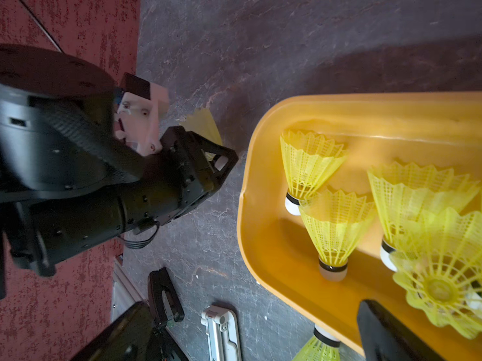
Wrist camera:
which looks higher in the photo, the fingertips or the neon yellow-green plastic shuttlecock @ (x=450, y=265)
the neon yellow-green plastic shuttlecock @ (x=450, y=265)
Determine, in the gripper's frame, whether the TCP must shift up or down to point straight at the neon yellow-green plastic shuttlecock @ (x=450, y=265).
down
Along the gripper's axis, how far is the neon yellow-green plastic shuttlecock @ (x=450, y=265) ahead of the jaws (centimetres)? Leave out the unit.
5.0
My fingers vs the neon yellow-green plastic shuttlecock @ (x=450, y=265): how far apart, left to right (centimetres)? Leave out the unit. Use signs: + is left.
-13.4
